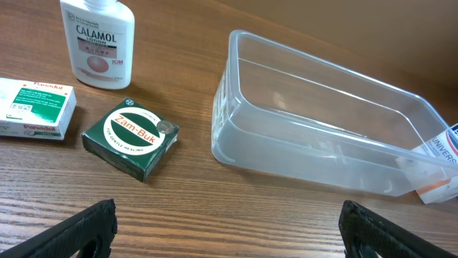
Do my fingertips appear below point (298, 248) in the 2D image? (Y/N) N.
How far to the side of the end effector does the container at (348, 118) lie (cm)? About 19.7 cm to the right.
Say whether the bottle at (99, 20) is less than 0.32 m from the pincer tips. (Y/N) Y
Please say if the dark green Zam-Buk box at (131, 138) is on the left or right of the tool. I'm going with left.
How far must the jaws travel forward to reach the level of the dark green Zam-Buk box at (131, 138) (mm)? That'd be 119 mm.
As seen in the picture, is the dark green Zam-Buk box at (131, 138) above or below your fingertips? In the picture, the dark green Zam-Buk box at (131, 138) is above the fingertips.
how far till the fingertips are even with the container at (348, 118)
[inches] Around 11.1 in forward.
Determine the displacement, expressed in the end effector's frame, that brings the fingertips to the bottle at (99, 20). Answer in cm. The gripper should go 11.7 cm to the left, 6.9 cm up and 15.8 cm forward.
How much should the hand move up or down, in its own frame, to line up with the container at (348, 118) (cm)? It's 8.0 cm down.
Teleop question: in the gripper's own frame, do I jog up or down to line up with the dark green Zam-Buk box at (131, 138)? Move the gripper down.
